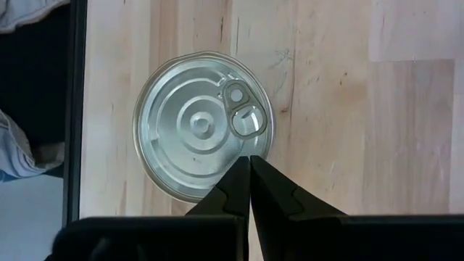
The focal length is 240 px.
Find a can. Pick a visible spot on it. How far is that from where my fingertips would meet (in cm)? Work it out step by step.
Where the fingertips would meet: at (253, 168), depth ≈ 10.9 cm
Can: at (205, 122), depth ≈ 13.5 cm
Forward = object depth - fingertip depth = 13.5 - 10.9 = 2.6 cm
Right of the fingertips ≈ -2.5 cm
Down from the fingertips ≈ -2.2 cm
Straight-line distance = √(forward² + right² + down²) = √(2.6² + (-2.5)² + (-2.2)²) = 4.2 cm
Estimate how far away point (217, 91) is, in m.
0.13
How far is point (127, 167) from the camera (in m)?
0.20
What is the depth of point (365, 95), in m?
0.14
